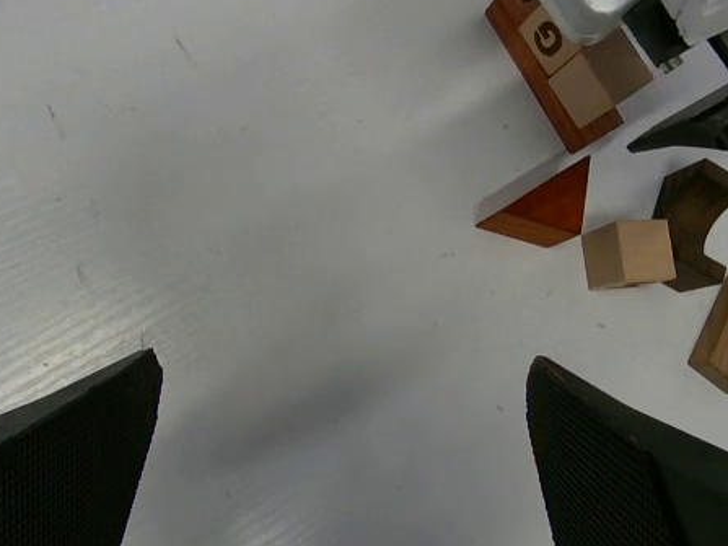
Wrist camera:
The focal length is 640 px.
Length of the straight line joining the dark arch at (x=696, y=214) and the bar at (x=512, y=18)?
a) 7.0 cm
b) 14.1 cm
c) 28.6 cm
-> b
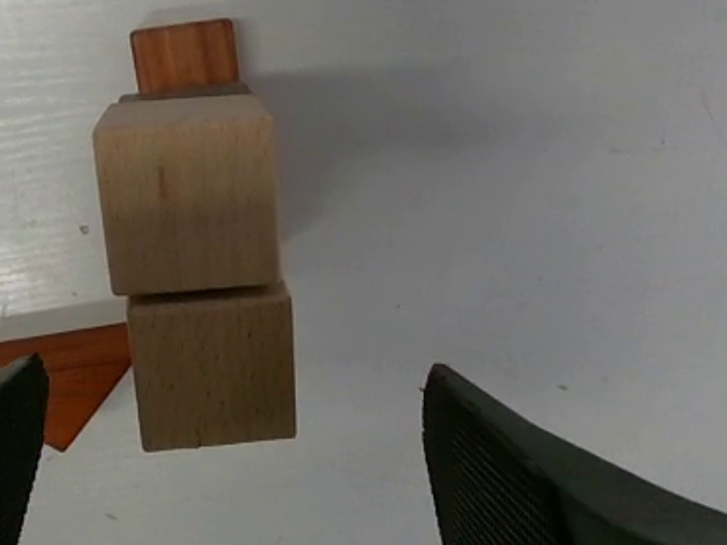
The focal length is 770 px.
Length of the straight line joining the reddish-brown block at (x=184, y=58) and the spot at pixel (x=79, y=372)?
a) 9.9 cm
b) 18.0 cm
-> a
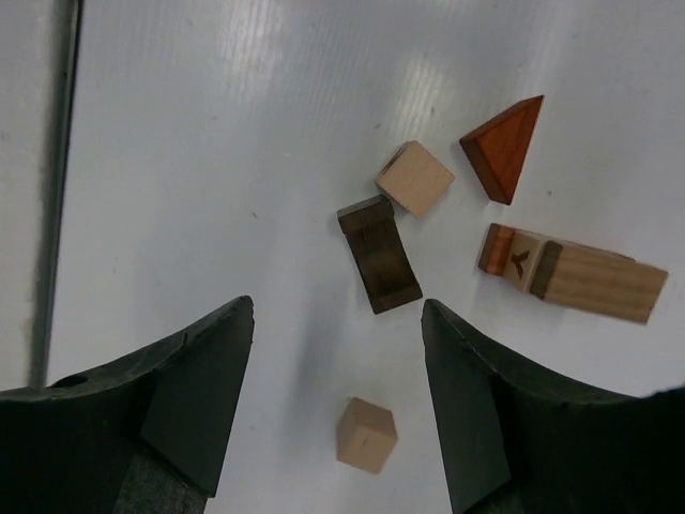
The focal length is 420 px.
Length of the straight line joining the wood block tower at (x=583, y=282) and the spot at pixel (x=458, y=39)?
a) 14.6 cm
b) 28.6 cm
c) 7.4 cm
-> a
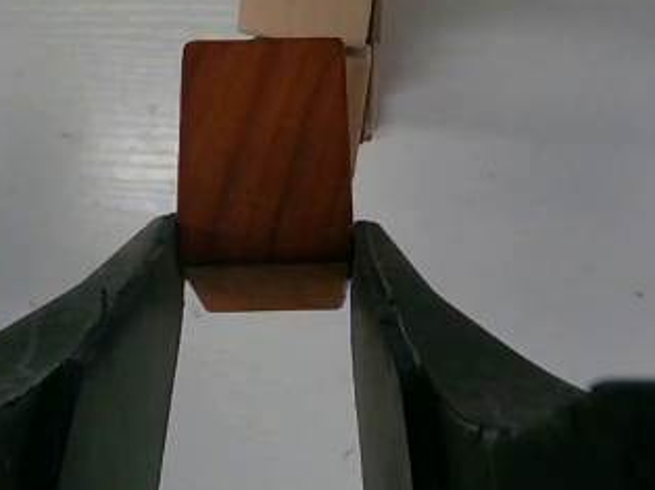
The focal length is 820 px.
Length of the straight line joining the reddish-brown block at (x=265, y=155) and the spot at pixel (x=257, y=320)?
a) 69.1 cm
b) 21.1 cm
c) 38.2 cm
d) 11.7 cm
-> b
